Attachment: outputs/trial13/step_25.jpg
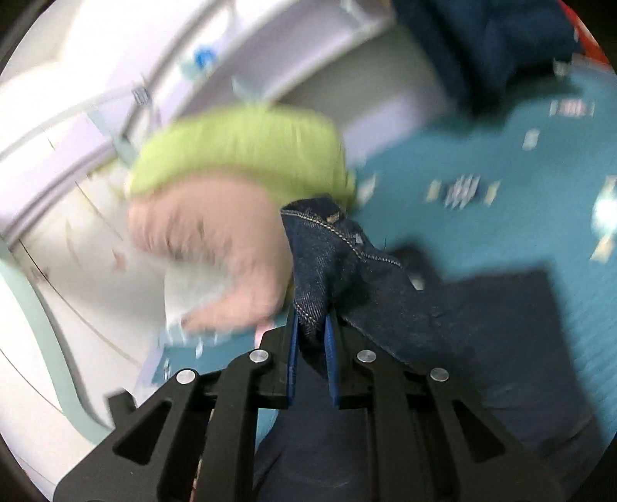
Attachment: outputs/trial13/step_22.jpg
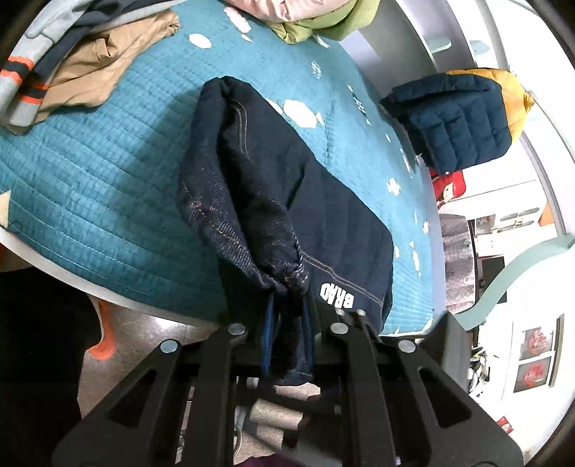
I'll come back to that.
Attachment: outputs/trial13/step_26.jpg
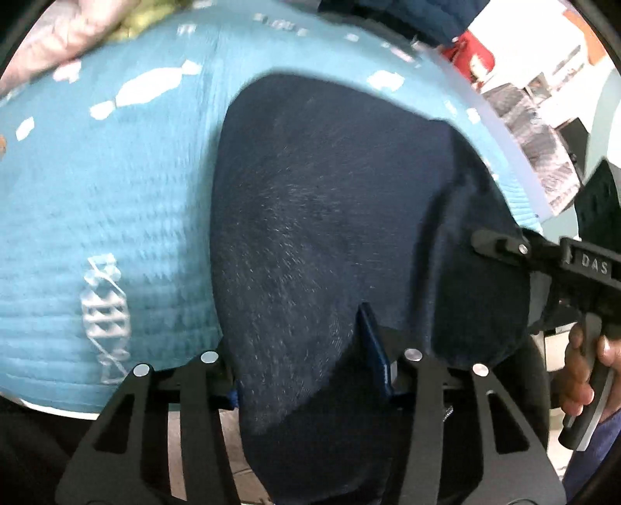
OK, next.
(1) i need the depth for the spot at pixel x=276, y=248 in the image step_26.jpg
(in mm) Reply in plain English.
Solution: The distance between the lens and the spot at pixel x=276, y=248 in the image step_26.jpg is 105 millimeters.
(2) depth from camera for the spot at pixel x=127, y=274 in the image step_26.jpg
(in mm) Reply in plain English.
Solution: From where the picture was taken, the spot at pixel x=127, y=274 in the image step_26.jpg is about 107 millimeters away.
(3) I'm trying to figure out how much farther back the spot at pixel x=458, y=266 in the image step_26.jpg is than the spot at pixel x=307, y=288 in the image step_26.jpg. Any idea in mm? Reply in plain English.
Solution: The distance from the camera to the spot at pixel x=458, y=266 in the image step_26.jpg exceeds that to the spot at pixel x=307, y=288 in the image step_26.jpg by 45 millimeters.
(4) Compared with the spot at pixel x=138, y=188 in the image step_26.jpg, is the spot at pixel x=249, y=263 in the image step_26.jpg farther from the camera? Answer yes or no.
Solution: No.
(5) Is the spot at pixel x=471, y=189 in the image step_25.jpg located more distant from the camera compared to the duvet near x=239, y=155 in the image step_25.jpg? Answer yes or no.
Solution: No.
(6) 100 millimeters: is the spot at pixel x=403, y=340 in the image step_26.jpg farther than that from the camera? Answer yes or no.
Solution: No.
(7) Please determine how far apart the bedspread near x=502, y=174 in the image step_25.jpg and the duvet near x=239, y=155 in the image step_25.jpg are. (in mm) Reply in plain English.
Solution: The segment joining the bedspread near x=502, y=174 in the image step_25.jpg and the duvet near x=239, y=155 in the image step_25.jpg has a length of 636 millimeters.
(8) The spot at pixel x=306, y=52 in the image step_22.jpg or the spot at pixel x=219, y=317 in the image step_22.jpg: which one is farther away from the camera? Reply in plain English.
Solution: Given the spot at pixel x=306, y=52 in the image step_22.jpg and the spot at pixel x=219, y=317 in the image step_22.jpg, the farther one from the lens is the spot at pixel x=306, y=52 in the image step_22.jpg.
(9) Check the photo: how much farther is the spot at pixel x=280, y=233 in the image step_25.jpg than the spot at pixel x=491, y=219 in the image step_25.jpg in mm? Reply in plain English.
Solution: Measured from the camera, the spot at pixel x=280, y=233 in the image step_25.jpg sits behind the spot at pixel x=491, y=219 in the image step_25.jpg by 174 millimeters.
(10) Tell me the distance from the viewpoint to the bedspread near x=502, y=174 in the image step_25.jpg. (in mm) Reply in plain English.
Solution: The photo places the bedspread near x=502, y=174 in the image step_25.jpg at a depth of 390 millimeters.
